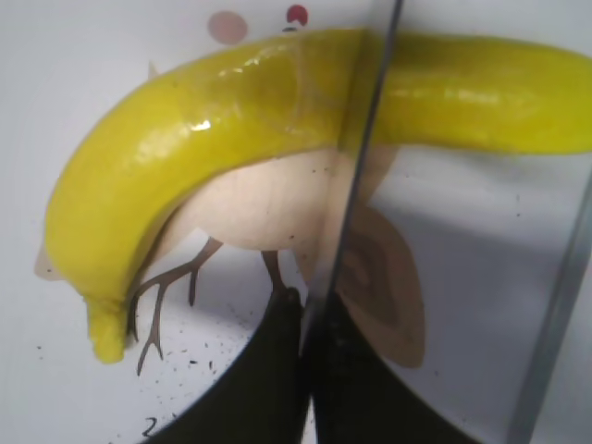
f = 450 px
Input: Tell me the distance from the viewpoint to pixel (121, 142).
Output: 10.6cm
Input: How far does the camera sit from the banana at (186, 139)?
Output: 10.6cm
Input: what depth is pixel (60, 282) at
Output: 14.2cm
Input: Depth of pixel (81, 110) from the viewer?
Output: 13.4cm
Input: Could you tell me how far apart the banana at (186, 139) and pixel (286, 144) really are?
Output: 2.4cm
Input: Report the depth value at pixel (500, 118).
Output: 10.6cm
